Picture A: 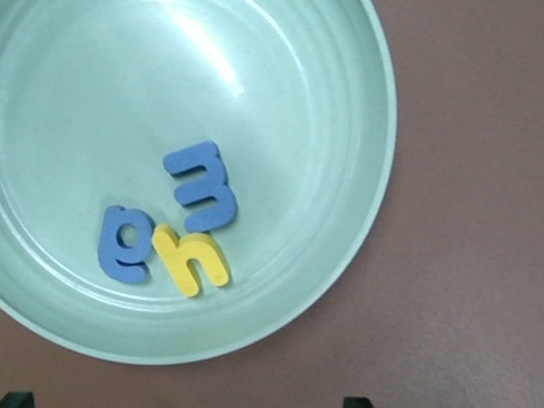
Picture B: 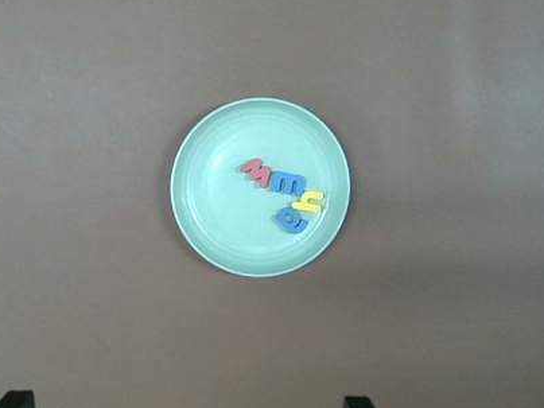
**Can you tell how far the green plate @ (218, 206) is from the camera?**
602 mm

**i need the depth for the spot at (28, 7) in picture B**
565 mm

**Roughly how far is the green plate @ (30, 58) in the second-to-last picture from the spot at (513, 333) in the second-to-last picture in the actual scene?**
248 mm

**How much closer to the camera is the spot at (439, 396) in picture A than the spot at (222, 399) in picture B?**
388 mm

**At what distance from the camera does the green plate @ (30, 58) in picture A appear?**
226 mm

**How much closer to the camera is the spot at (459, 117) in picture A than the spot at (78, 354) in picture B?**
374 mm

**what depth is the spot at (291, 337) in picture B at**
631 mm

